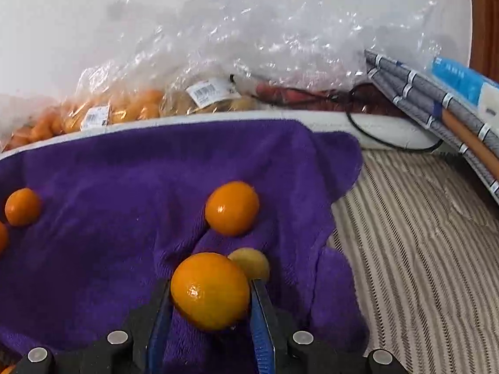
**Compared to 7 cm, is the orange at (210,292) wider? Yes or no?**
No

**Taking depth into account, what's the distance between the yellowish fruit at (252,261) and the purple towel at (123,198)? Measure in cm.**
13.6 cm

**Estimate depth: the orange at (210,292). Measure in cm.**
10.0 cm

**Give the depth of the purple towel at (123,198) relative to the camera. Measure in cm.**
22.1 cm

